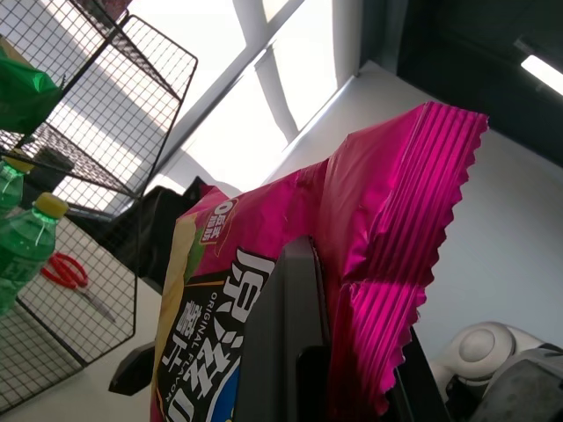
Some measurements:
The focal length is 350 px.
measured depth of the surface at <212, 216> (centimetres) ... 17.5
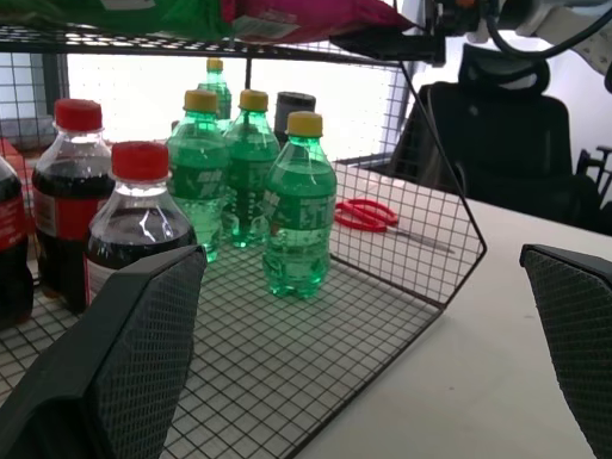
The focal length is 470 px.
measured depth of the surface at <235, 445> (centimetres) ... 27.6
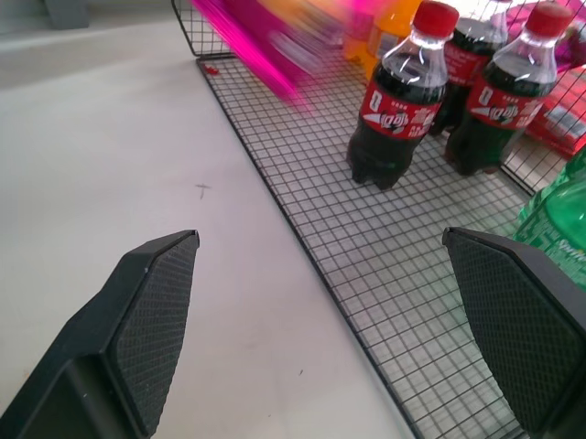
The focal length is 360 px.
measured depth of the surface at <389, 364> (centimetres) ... 24.4
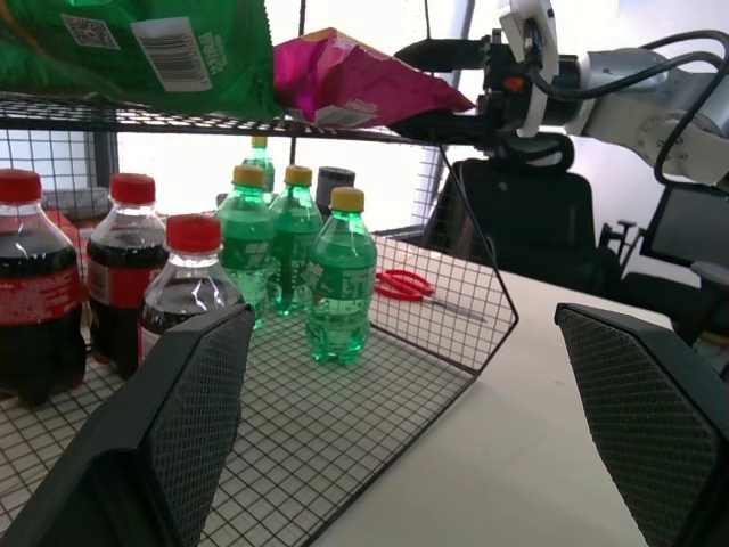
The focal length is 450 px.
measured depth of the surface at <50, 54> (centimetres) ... 17.6
